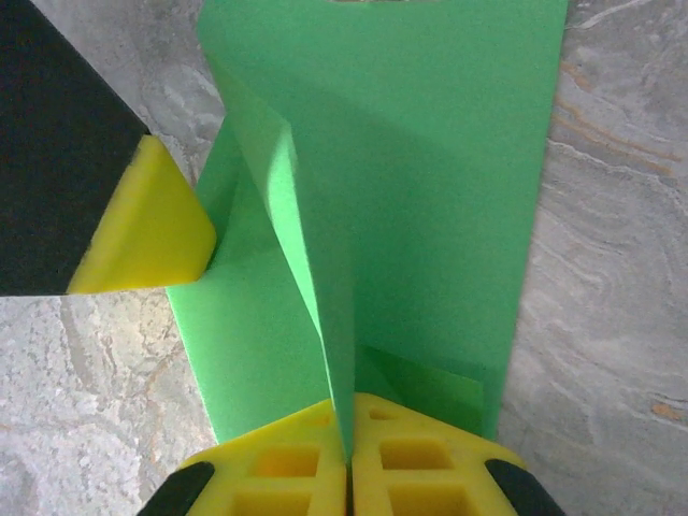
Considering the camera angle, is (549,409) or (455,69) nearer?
(549,409)

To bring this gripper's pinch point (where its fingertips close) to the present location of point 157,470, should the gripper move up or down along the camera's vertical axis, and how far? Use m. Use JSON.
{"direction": "down", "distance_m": 0.020}

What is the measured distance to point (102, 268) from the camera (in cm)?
8.0

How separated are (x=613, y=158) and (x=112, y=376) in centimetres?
14.4

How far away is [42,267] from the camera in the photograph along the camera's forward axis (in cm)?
7.3

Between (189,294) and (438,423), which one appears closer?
(438,423)

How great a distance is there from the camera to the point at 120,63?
0.520 ft

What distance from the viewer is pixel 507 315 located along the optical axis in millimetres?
94

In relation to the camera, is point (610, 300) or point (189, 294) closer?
point (610, 300)

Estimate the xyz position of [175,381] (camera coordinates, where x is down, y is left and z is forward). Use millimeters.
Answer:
(33, 46, 114)

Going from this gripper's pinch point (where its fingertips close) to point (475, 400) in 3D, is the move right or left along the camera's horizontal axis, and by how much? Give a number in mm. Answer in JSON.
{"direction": "right", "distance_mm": 27}

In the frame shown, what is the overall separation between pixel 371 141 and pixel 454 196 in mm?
29

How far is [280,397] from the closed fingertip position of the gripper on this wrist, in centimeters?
2.1

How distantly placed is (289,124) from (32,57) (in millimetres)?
68

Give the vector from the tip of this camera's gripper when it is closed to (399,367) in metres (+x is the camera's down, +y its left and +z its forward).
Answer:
(-0.010, -0.011, 0.004)

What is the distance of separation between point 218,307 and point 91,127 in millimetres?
55

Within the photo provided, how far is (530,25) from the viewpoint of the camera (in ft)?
0.36

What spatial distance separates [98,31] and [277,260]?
13.5cm

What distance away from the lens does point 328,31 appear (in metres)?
0.13

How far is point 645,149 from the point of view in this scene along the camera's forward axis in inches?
3.77

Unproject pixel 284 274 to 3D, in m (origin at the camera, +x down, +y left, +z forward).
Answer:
(0.004, 0.016, 0.113)

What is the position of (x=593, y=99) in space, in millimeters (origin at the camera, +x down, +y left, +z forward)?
(-39, -61, 102)

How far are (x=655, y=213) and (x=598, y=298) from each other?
23mm

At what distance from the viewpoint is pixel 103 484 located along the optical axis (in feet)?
0.37

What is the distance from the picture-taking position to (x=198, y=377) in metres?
0.11
